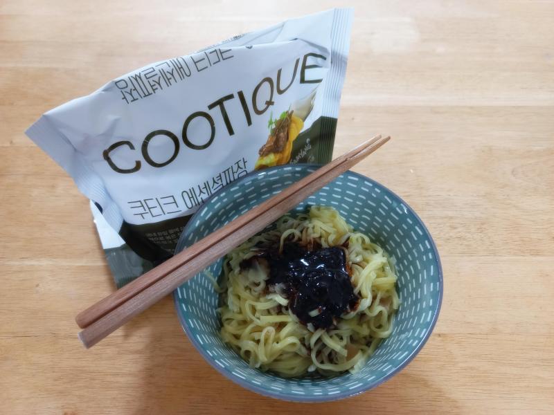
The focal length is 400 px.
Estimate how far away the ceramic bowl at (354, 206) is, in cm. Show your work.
Opposite edges: (175, 290), (443, 290)
True span ≈ 17.5 cm
Apparent span = 443 - 175 = 268 px
Depth = focal length × true span / apparent span = 400 × 17.5 / 268 = 26.1 cm
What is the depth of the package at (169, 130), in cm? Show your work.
Opposite edges: (70, 176), (351, 11)
True span ≈ 22.9 cm
Apparent span = √((351 - 70)² + (176 - 11)²) = 326 px
Depth = focal length × true span / apparent span = 400 × 22.9 / 326 = 28.1 cm
